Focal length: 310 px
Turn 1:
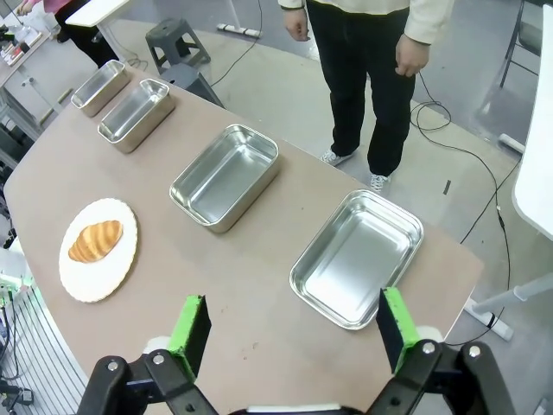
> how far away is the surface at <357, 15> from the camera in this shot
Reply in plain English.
Its depth is about 26.7 inches.
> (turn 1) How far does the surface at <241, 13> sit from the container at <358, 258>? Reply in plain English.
Close to 111.4 inches.
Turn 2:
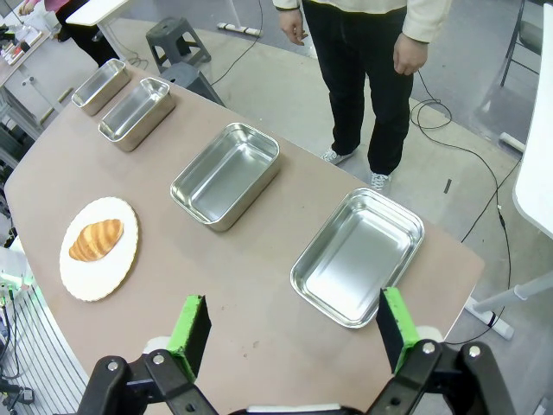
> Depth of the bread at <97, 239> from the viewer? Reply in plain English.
20.7 inches from the camera.
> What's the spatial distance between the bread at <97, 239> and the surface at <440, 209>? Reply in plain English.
roughly 55.2 inches
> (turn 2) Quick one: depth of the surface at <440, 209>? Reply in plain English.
Close to 53.5 inches.
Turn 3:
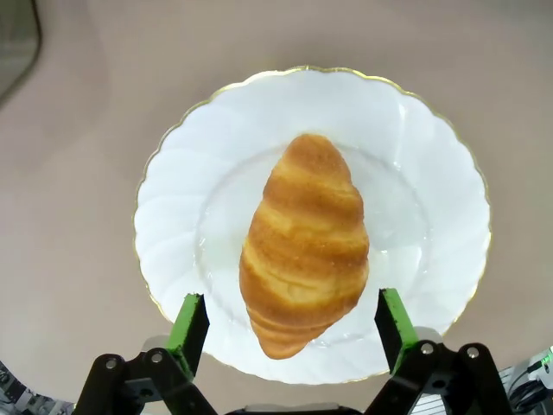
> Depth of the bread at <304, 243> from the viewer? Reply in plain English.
Estimated at 5.4 inches.
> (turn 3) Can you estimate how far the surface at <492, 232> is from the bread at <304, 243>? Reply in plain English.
About 5.3 inches.
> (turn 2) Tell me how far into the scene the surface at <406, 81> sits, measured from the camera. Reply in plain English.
About 34.7 inches from the camera.
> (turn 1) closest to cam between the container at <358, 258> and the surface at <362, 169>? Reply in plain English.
Pretty sure it's the container at <358, 258>.
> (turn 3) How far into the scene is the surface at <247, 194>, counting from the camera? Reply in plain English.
Depth: 6.6 inches.
